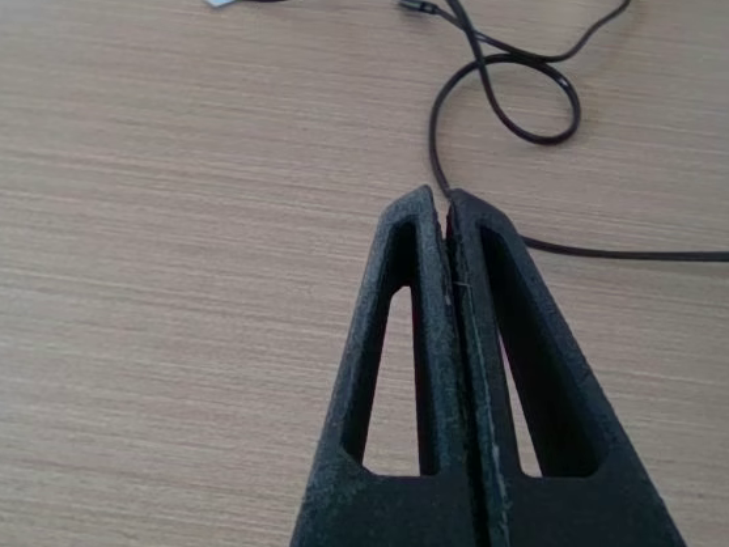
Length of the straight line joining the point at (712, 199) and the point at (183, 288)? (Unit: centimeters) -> 23.0 centimeters
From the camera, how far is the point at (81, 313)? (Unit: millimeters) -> 316 millimeters
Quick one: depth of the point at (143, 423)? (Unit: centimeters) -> 29.1 centimeters
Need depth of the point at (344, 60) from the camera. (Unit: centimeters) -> 41.5 centimeters
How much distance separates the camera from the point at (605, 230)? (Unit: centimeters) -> 35.8 centimeters
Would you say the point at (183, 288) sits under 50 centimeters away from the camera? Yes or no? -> yes
